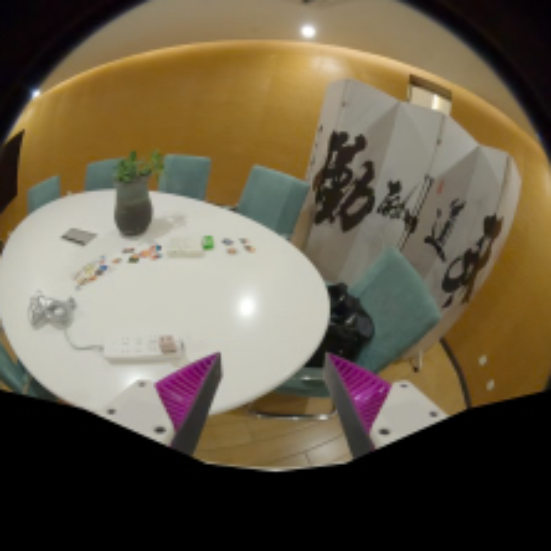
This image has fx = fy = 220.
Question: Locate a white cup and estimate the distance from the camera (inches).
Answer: I can't see the white cup here.

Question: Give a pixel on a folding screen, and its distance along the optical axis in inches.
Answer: (408, 209), 46 in

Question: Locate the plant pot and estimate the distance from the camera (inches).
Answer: (135, 209), 30 in

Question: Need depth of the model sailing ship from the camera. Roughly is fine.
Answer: This image doesn't seem to have a model sailing ship in it.

